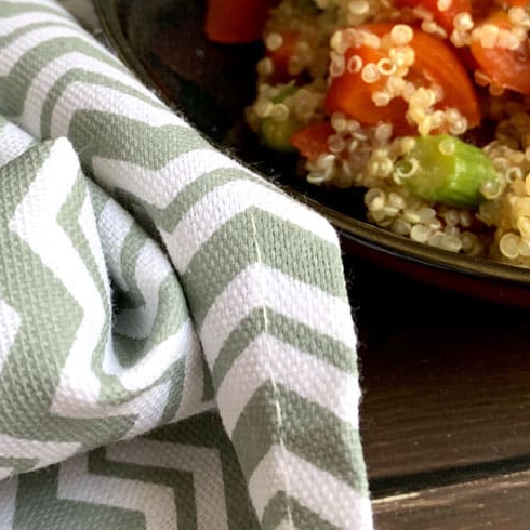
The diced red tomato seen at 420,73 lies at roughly 24.2 centimetres from the camera.
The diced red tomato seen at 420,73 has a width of 2.2 centimetres.
